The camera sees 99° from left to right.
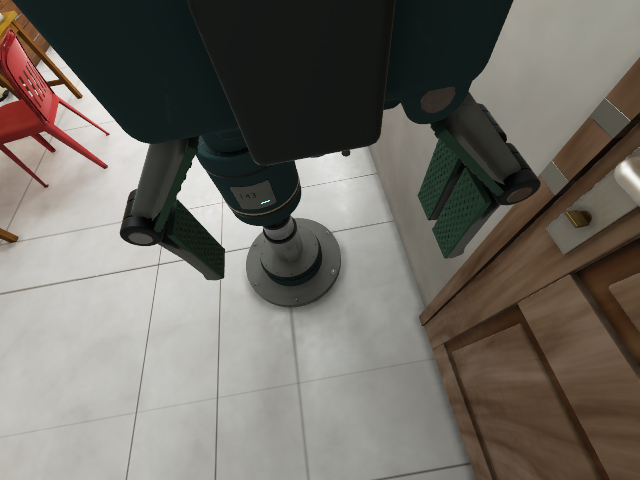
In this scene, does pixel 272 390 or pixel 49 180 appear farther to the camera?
pixel 49 180

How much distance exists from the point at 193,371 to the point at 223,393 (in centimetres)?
20.1

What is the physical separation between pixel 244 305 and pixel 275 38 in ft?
5.291

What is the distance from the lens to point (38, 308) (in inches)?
65.78

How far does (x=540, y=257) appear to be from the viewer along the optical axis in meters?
0.551

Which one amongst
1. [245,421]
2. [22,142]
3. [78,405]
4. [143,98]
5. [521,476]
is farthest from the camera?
[22,142]

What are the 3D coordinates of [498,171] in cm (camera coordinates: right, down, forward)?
(8.4, -3.2, 13.0)

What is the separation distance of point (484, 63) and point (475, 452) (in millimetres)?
1402

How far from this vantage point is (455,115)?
10.0 cm

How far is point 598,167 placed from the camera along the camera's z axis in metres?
0.408

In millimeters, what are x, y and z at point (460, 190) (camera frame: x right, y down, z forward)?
(83, -29, 164)

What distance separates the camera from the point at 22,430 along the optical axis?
1352mm

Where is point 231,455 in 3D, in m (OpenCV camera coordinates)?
(-0.390, 0.951, 1.219)

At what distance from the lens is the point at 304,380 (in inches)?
52.57

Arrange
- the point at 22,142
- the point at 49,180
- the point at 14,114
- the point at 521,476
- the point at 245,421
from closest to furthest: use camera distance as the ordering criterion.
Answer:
the point at 521,476 → the point at 245,421 → the point at 14,114 → the point at 49,180 → the point at 22,142

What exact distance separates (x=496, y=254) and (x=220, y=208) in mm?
1680

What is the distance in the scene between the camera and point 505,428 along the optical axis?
2.660 feet

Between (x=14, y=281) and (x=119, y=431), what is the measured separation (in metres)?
1.296

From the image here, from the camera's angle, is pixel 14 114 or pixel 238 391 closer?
pixel 238 391

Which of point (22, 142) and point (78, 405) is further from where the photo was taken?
point (22, 142)

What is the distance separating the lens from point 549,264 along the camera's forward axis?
0.532 m

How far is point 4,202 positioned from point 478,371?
3.311m

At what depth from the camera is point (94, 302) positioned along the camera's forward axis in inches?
65.07
